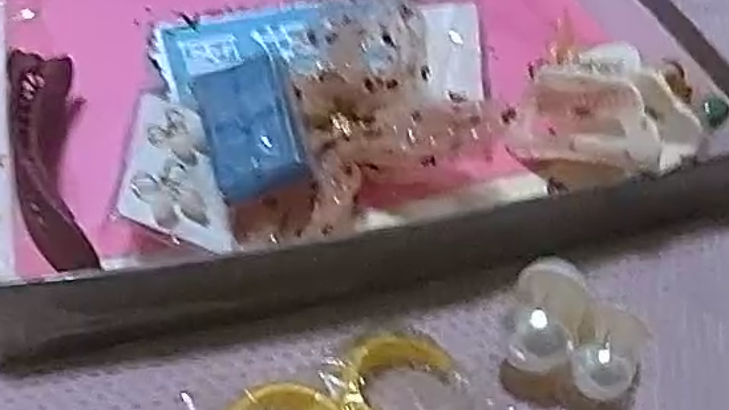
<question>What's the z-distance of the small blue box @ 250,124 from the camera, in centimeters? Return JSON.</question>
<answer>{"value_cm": 25.5}</answer>
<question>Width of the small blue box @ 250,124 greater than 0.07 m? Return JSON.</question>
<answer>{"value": false}</answer>
